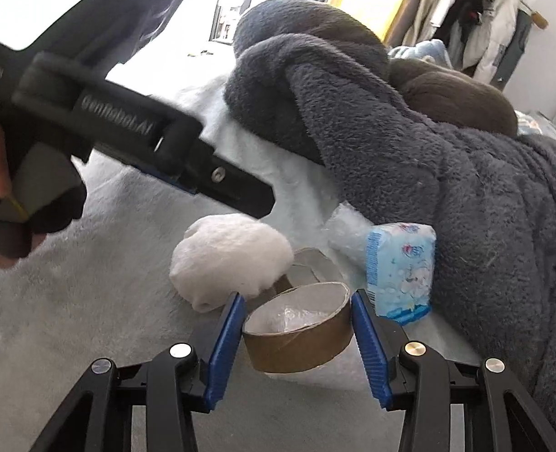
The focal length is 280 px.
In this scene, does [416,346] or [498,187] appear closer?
[416,346]

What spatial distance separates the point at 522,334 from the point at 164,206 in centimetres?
30.1

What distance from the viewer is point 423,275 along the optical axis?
18.3 cm

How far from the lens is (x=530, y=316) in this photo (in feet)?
0.483

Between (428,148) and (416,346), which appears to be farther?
(428,148)

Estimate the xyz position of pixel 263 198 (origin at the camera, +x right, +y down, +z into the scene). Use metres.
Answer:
(-0.007, -0.013, 0.131)

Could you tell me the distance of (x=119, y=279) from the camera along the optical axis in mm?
147

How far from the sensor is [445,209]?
201mm

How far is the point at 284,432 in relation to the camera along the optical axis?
0.116 metres

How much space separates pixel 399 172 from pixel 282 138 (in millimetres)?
147

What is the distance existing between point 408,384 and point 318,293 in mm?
64

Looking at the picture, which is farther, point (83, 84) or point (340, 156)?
point (340, 156)

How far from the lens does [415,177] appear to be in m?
0.207

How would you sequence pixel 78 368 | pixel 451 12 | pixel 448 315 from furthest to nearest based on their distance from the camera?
pixel 451 12
pixel 448 315
pixel 78 368

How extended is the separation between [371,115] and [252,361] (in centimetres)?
21.0

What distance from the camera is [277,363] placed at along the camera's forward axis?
0.103 metres

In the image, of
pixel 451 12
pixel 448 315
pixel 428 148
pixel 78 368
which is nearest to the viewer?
pixel 78 368

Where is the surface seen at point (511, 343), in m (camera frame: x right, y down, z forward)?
(0.186, 0.097, 0.152)

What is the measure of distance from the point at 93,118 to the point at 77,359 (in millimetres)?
120

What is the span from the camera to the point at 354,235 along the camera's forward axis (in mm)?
203

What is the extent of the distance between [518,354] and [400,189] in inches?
7.00

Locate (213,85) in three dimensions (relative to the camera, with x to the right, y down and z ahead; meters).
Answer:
(-0.101, -0.214, 0.382)

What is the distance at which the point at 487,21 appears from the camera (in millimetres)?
971
